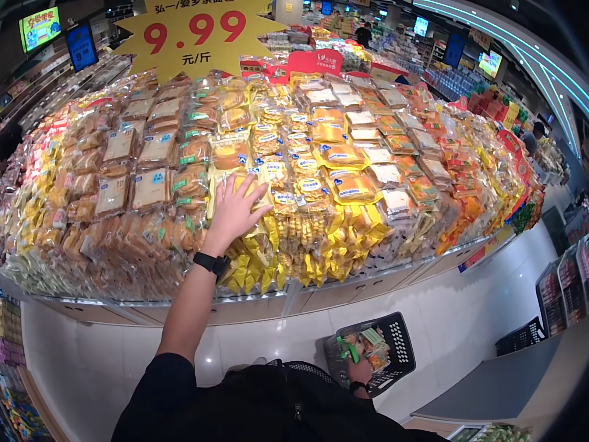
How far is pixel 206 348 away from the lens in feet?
4.12

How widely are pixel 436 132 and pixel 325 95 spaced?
554mm

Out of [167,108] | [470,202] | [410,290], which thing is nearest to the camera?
[167,108]

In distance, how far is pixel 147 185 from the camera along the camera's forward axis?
0.53 meters

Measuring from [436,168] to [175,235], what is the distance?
2.976 ft

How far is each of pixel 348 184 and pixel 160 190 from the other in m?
0.51

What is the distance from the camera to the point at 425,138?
0.73m

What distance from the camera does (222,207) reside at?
18.48 inches

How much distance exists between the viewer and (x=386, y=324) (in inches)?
47.07

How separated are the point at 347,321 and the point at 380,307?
0.28 m

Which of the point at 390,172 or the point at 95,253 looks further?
the point at 390,172

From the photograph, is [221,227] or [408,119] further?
[408,119]

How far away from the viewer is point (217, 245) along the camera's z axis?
0.42m

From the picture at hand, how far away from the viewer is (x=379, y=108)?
2.604 feet

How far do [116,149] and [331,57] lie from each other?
1.00 m

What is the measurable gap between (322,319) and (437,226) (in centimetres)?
106.5

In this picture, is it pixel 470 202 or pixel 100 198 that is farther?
pixel 470 202

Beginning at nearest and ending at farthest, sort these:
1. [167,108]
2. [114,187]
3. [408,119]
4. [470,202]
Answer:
[114,187]
[167,108]
[470,202]
[408,119]

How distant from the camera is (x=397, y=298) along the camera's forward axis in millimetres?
1572

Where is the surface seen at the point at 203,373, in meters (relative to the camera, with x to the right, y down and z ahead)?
(-0.548, 0.970, 1.104)

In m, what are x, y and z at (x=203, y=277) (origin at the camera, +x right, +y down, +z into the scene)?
(-0.167, 0.106, 0.389)

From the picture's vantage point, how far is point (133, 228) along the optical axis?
49.1cm

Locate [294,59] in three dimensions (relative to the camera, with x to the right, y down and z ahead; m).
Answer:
(0.016, -0.747, 0.862)
